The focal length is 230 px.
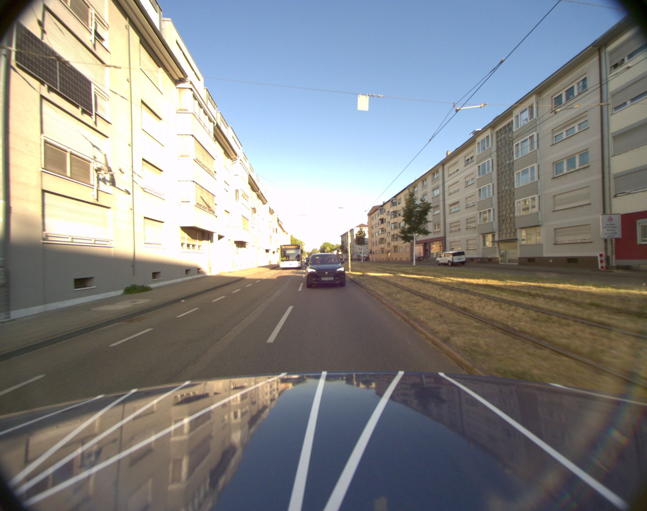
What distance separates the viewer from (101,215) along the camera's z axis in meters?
8.38

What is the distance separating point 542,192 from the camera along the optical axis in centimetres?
1982

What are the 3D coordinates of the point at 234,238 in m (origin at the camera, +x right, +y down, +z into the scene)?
(-9.33, -2.04, 23.54)

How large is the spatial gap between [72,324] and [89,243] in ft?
11.4

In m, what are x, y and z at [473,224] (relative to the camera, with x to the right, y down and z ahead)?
(18.84, -4.30, 28.86)

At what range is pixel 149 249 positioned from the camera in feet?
35.1

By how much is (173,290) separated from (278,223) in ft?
177

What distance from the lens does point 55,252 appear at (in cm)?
673

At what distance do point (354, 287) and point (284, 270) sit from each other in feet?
53.1

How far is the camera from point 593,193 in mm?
16196

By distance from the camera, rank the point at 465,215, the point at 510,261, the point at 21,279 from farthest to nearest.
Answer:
the point at 465,215 → the point at 510,261 → the point at 21,279

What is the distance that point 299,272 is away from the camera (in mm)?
21810

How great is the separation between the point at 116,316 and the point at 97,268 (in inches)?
118

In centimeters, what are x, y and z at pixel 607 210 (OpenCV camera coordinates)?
(1918, -325, 1543)

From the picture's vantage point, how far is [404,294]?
26.3 ft

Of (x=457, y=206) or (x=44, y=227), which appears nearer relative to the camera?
(x=44, y=227)

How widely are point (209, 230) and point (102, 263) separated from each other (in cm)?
743

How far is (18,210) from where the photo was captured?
19.3 ft

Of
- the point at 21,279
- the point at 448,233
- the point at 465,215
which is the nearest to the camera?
the point at 21,279

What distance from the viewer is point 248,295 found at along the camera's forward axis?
9.85 metres

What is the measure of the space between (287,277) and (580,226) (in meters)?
22.5

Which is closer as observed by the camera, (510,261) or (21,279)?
(21,279)

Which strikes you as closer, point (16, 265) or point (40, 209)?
point (16, 265)
